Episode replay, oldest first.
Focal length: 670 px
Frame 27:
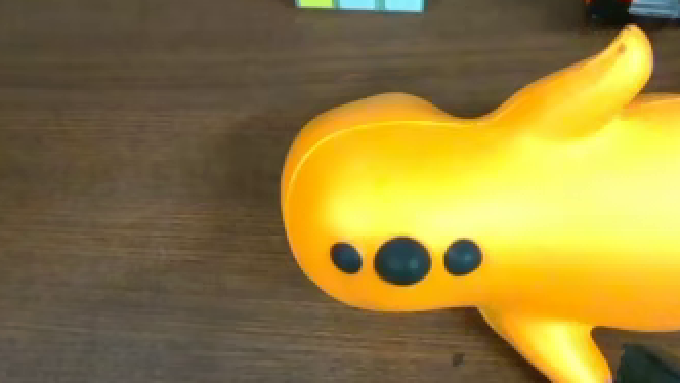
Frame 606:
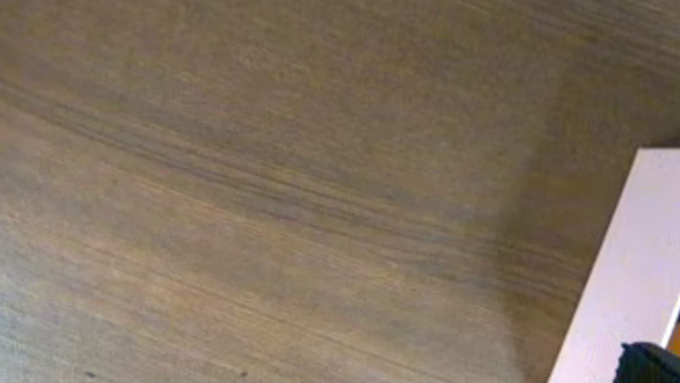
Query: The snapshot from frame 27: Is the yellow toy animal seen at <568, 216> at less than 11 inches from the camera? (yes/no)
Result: Yes.
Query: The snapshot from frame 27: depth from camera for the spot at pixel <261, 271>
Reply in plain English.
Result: Close to 9.0 inches.
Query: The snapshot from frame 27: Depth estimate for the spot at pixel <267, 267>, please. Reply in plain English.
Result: Close to 9.0 inches.
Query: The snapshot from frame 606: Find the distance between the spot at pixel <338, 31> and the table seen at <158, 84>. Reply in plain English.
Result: That's roughly 4.8 inches.
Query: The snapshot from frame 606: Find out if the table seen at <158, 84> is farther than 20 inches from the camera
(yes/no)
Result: No.
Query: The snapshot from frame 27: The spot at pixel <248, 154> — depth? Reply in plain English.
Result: 10.0 inches from the camera.
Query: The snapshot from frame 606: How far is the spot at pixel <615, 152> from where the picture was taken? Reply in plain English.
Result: 17.2 inches.
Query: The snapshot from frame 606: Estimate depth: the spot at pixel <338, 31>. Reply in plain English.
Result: Close to 16.8 inches.
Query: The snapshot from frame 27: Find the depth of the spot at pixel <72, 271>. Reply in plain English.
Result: Looks like 9.2 inches.
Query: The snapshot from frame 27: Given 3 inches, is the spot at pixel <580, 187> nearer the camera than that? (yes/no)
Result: No.
